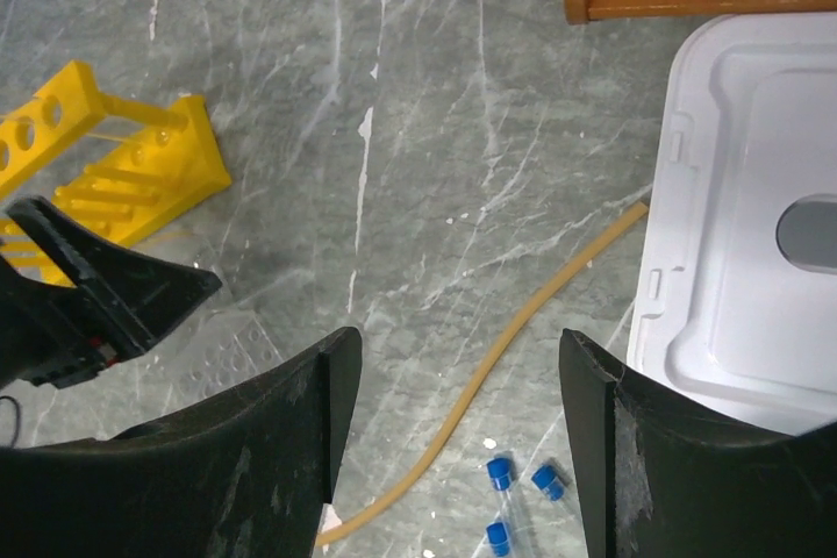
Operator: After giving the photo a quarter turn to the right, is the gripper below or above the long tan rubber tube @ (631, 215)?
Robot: above
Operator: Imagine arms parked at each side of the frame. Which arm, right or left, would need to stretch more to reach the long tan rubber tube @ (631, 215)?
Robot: left
